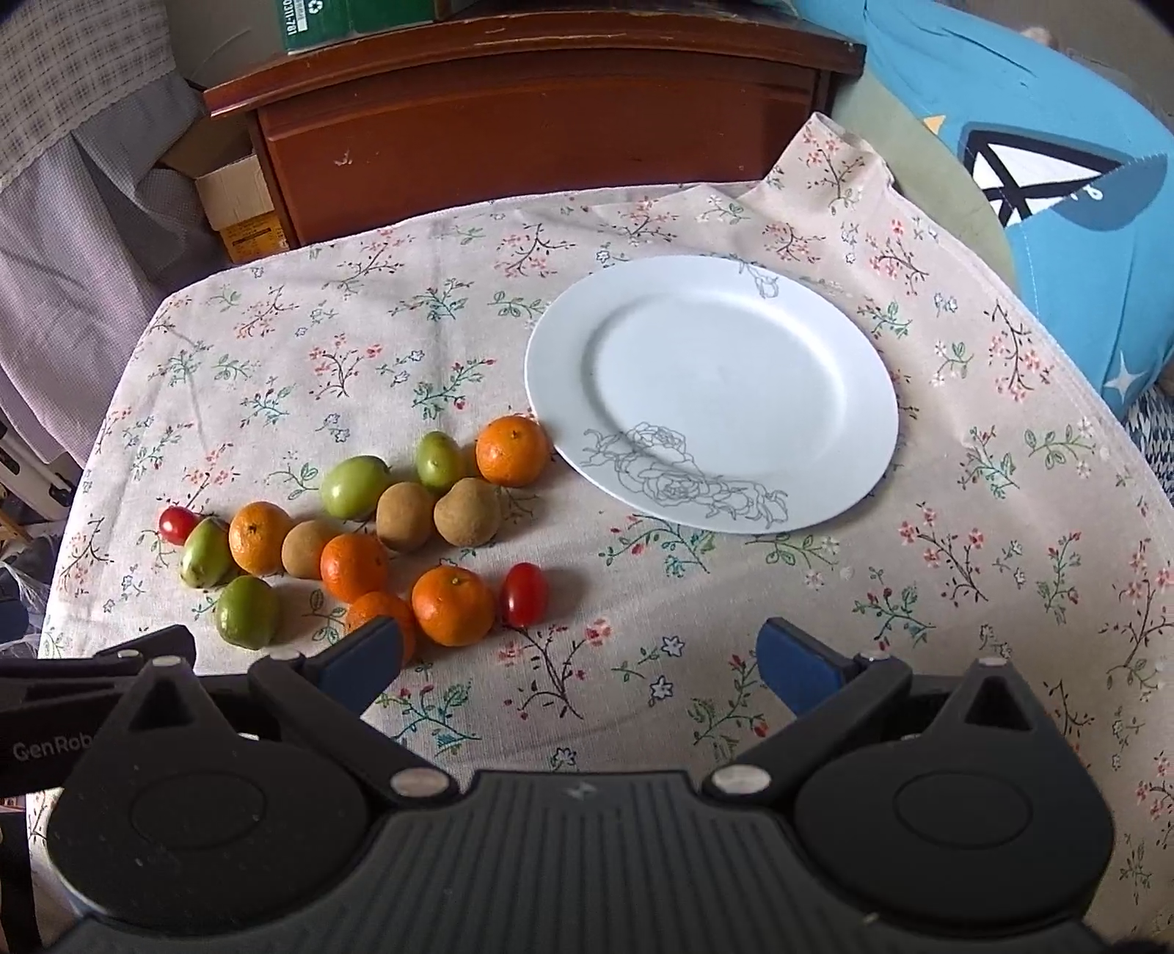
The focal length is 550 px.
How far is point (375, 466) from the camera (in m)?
0.237
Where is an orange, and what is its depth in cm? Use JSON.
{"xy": [512, 450], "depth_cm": 24.0}
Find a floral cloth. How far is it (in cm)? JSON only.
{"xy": [954, 514], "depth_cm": 24.0}
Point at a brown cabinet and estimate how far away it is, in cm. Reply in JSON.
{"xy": [544, 125], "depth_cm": 33.9}
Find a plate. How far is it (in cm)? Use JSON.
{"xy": [844, 382], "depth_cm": 27.5}
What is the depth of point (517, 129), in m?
0.339
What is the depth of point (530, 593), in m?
0.211
